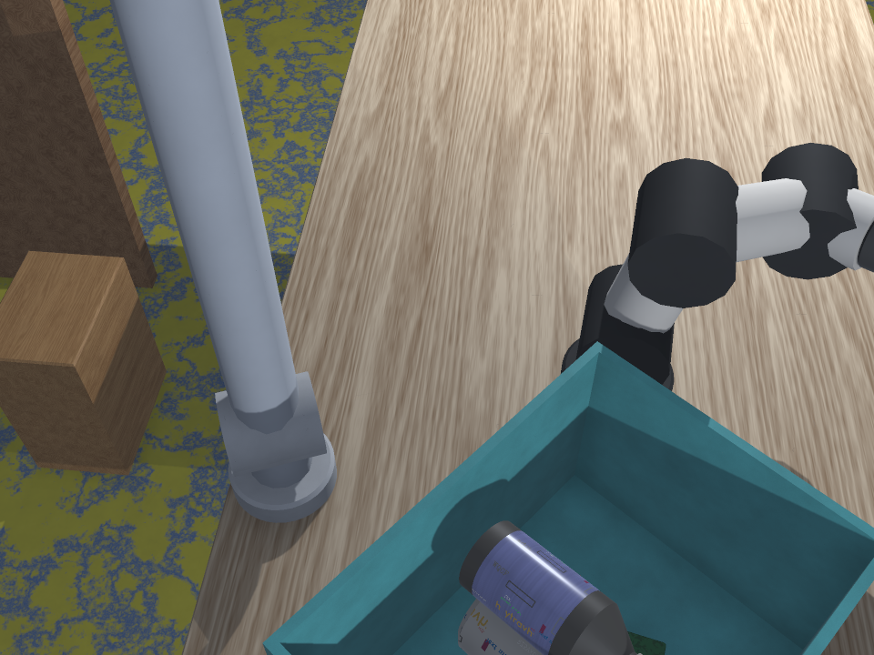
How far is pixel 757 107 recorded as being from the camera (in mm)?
1459

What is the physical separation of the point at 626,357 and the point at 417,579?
0.325 meters

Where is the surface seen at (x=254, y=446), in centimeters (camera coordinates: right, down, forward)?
(-17.8, 11.6, 90.9)

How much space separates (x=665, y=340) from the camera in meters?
0.981

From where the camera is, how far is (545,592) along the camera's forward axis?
734 millimetres

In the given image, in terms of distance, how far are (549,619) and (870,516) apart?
46.6 cm

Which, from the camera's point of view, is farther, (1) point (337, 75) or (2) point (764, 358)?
(1) point (337, 75)

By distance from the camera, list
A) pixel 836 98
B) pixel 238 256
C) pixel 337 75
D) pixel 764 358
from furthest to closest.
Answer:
1. pixel 337 75
2. pixel 836 98
3. pixel 764 358
4. pixel 238 256

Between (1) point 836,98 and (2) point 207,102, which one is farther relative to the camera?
(1) point 836,98

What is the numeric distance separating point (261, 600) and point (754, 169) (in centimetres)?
91.8

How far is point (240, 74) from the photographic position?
3.020 meters

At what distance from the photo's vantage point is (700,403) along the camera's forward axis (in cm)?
109.6

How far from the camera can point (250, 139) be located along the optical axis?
2.804 m

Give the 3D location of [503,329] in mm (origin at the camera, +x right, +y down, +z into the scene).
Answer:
(84, 3, 1171)

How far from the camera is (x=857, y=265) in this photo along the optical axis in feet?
3.155

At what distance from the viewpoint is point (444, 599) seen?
3.049 feet

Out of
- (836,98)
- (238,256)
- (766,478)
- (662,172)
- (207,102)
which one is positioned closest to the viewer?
(207,102)

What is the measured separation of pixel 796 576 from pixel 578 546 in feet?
0.723

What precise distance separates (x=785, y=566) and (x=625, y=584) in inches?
6.54

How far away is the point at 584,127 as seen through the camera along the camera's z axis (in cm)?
143.0

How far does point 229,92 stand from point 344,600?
15.61 inches

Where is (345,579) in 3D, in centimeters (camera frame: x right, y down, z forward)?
(-7.1, 19.5, 72.3)

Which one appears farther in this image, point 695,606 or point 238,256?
point 695,606
